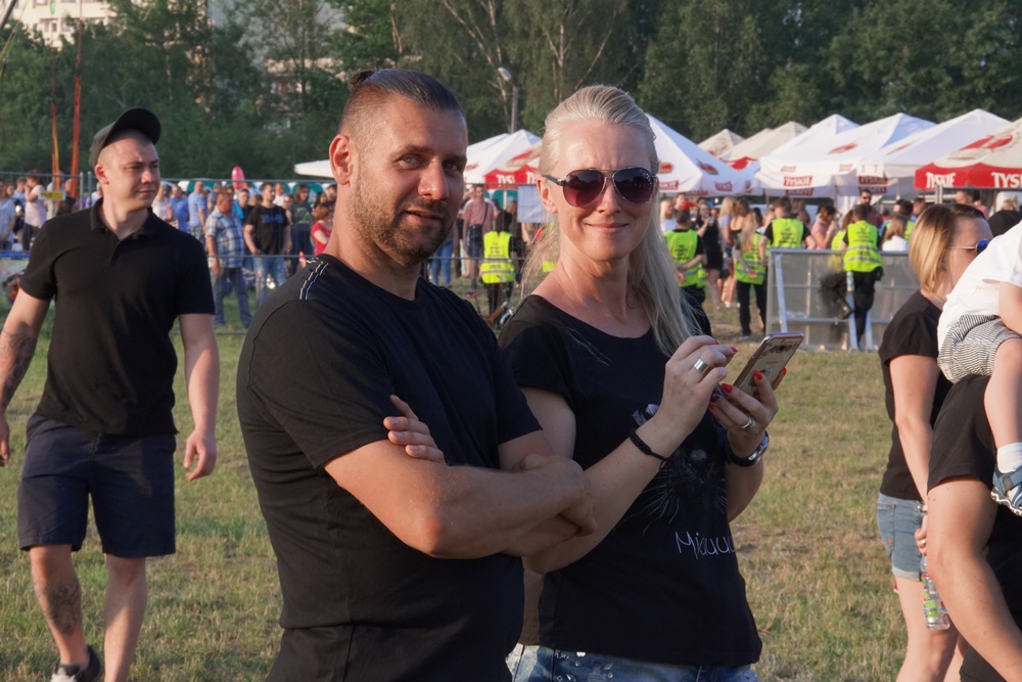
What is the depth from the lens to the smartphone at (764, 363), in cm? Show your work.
Opposite edges: (789, 332), (749, 394)
True size parallel to the image plane ≈ 9.8 cm
Apparent size = sqrt((789 - 749)^2 + (394 - 332)^2) = 74 px
Focal length ≈ 3610 px
Distance from the camera = focal length * true size / apparent size = 3610 * 9.8 / 74 = 478.1 cm
